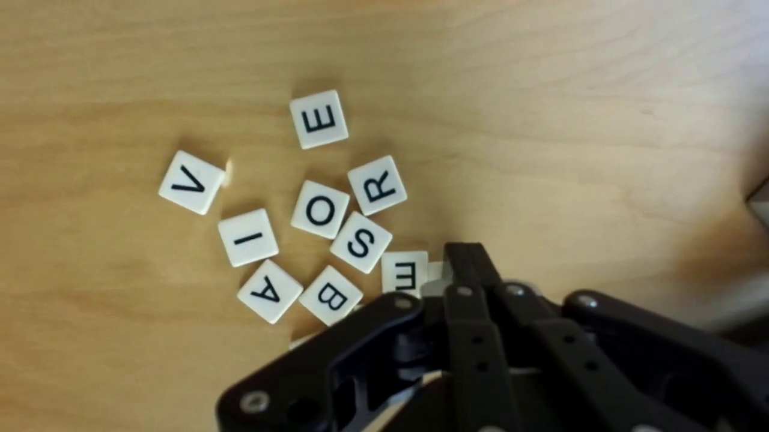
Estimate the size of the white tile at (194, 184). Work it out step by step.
True size ≈ 1.9 cm
Edge pixels: (167, 171), (215, 194)
Size in the image = √((215 - 167)² + (194 - 171)²) = 53 px
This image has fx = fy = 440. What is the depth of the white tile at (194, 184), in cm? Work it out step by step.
Depth = focal length · true size / size in the image = 440 · 1.9 / 53 = 15.8 cm
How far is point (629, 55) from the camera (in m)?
0.179
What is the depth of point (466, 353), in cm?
9.3
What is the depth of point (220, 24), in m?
0.164
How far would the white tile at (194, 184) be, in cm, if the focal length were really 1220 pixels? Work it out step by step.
Depth = focal length · true size / size in the image = 1220 · 1.9 / 53 = 43.7 cm
